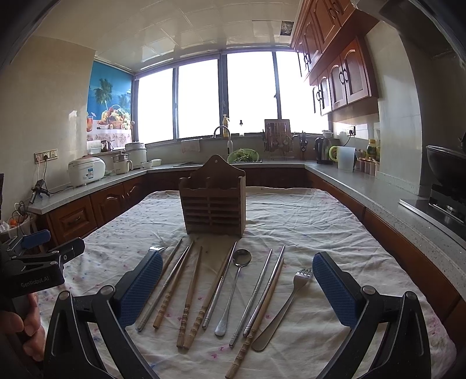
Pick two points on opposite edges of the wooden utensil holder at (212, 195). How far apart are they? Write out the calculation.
Actual size ≈ 18.9 cm
Edge pixels: (212, 156), (212, 233)
Size in pixels = 233 − 156 = 77 px
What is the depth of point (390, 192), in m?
0.499
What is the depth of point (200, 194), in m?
0.399
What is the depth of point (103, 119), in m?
1.548
